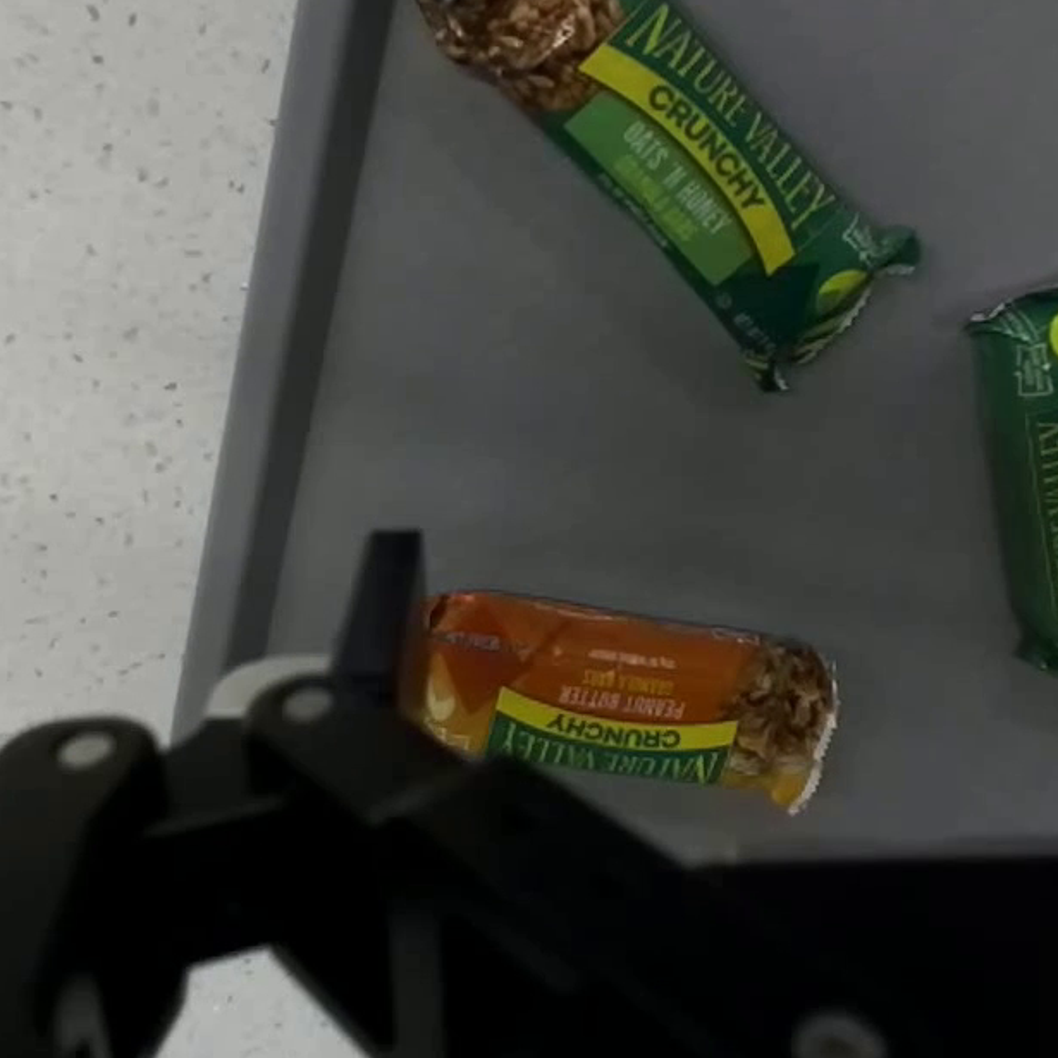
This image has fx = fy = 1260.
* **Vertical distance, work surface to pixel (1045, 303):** 0.8 in
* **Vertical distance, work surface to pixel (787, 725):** 0.8 in
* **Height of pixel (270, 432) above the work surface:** 0.6 in
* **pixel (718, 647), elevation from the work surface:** 0.7 in
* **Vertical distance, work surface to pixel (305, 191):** 0.7 in
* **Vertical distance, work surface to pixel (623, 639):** 0.8 in
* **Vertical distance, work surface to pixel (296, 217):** 0.7 in
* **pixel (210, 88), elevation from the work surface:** 0.0 in
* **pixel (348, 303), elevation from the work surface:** 0.0 in
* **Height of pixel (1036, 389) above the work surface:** 1.0 in
